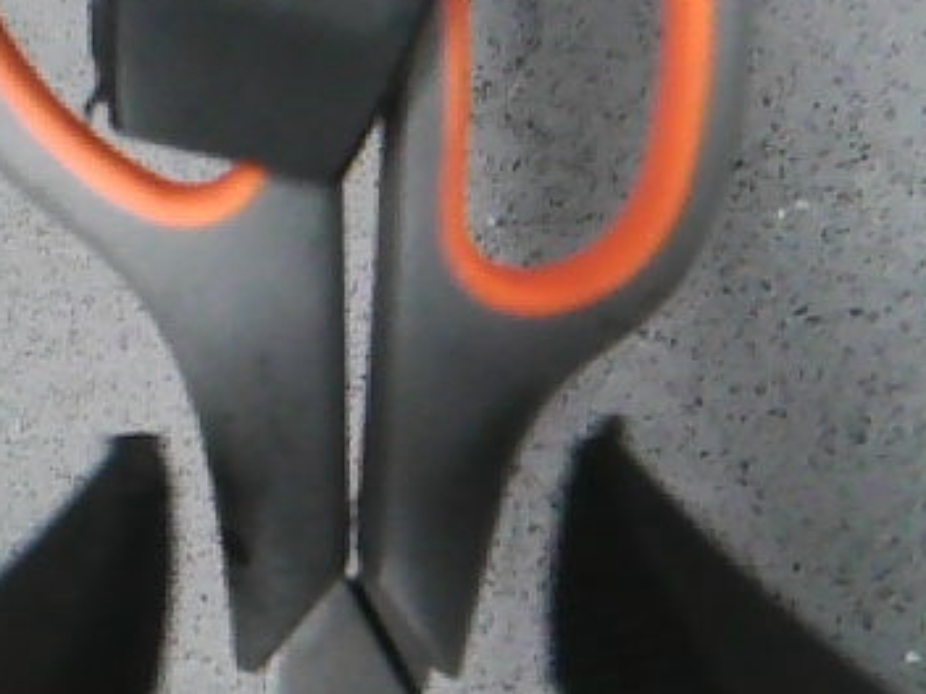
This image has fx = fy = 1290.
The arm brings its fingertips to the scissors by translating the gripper 0.011 m to the left, 0.027 m up and 0.001 m forward.
